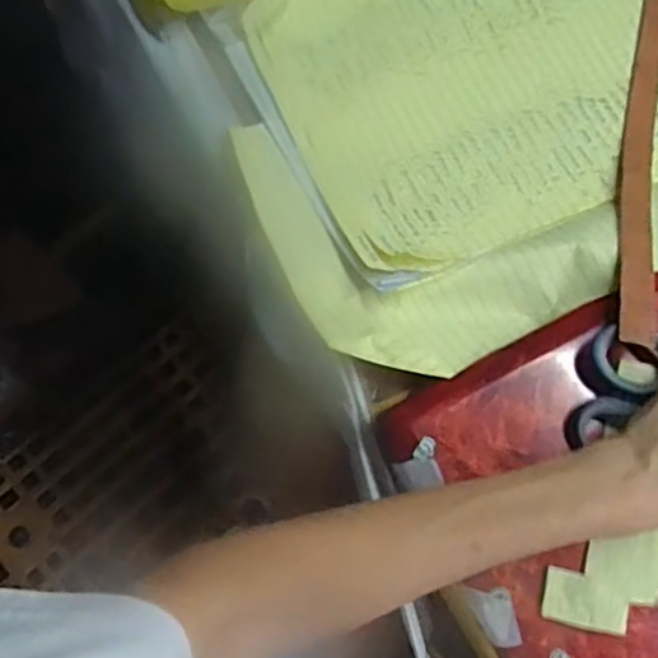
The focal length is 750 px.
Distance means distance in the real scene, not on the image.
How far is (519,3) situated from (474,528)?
1.260ft

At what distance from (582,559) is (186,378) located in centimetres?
78.7

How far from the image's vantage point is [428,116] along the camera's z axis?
0.520 meters

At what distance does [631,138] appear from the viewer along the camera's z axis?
1.698ft

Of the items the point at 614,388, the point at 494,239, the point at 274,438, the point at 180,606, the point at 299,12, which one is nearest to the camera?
the point at 180,606

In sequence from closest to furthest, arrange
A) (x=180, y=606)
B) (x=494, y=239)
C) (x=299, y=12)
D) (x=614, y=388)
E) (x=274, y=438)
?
(x=180, y=606)
(x=614, y=388)
(x=494, y=239)
(x=299, y=12)
(x=274, y=438)

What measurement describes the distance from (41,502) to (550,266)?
866mm

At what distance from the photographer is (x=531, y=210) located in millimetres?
491

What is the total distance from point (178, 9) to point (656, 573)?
1.498 ft

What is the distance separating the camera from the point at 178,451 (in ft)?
3.600

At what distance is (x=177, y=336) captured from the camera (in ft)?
3.682

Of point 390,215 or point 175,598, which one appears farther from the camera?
point 390,215

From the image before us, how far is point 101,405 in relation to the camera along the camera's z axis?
3.651 ft

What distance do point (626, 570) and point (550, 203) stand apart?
9.16 inches

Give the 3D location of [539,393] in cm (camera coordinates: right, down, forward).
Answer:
(12.3, 3.8, 43.8)

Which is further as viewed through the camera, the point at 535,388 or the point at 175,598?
the point at 535,388

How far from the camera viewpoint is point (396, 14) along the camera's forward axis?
53.8cm

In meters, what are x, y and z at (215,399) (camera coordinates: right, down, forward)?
(-0.167, 0.105, 1.106)

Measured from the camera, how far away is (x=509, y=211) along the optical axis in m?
0.491

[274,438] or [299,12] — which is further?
[274,438]

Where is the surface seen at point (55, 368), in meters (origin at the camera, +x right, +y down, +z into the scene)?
(-0.408, 0.061, 1.125)

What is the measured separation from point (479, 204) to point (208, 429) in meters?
0.704

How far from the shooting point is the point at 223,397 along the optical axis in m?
1.105
